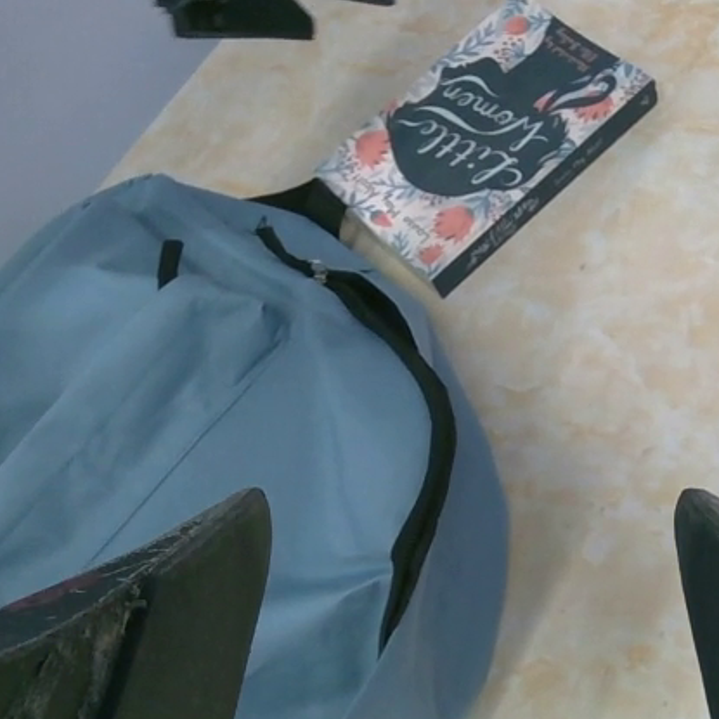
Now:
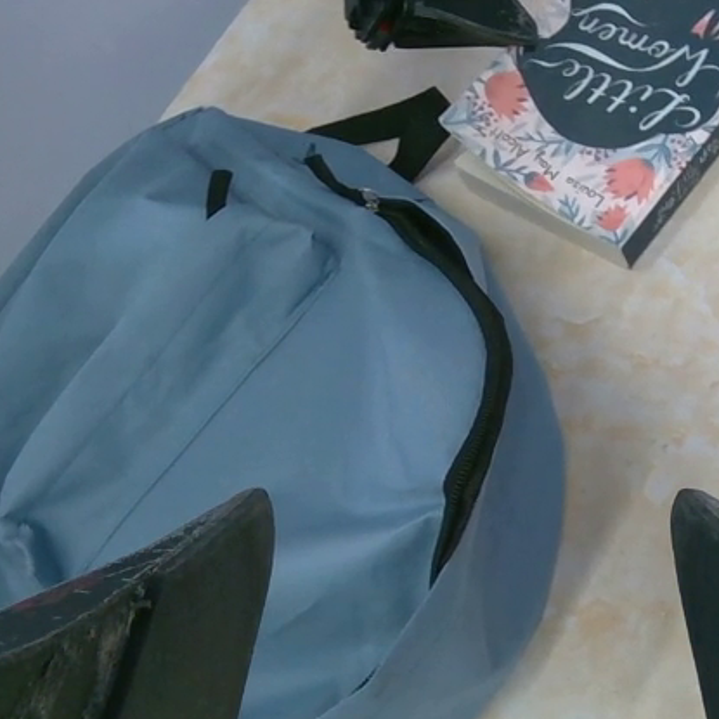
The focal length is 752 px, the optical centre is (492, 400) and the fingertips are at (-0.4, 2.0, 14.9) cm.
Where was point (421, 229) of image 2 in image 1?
[367, 300]
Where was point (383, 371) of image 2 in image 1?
[332, 439]
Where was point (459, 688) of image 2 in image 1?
out of view
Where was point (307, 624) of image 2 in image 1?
[258, 684]
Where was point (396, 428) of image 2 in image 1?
[345, 495]
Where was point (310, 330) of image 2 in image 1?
[260, 398]
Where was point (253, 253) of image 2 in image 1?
[204, 323]
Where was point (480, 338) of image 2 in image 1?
[425, 407]
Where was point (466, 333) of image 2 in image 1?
[412, 402]
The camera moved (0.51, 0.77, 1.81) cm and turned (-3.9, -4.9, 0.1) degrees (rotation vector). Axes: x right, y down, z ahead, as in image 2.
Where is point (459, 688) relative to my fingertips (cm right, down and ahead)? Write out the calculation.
Match in image 1: out of view, so can't triangulate
Depth ≈ 29.7 cm
Right of the camera = (x - centre x) × depth / focal length = (459 - 492) × 29.7 / 752 = -1.3 cm
Down from the camera = (y - centre y) × depth / focal length = (688 - 400) × 29.7 / 752 = 11.4 cm
From the fingertips = (right, down, depth) - fingertips = (-1.3, 11.4, 29.7) - (-0.4, 2.0, 14.9) = (-0.9, 9.4, 14.8) cm
Between the fingers? no
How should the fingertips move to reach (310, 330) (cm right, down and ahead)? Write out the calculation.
Match in image 1: (260, 398)
Lens distortion: small
Corrected for the turn = (260, 398) rotated by (3.9, 4.9, -0.1) degrees = (328, 348)
Parallax in x = 328 - 310 = 18 px
Pixels from centre = 328 - 492 = -164 px
Depth = (focal length × move right - pixels from centre × move ahead) / parallax = (752 × 0.51 - (-164) × 1.81) / 18 = (383.52 - (-296.84)) / 18 = 680.36 / 18 = 37.8 cm
Right of the camera = (x - centre x) × depth / focal length = (310 - 492) × 37.8 / 752 = -9.1 cm
Down from the camera = (y - centre y) × depth / focal length = (330 - 400) × 37.8 / 752 = -3.5 cm
From the fingertips = (right, down, depth) - fingertips = (-9.1, -3.5, 37.8) - (-0.4, 2.0, 14.9) = (-8.7, -5.5, 22.9) cm
Between the fingers? no
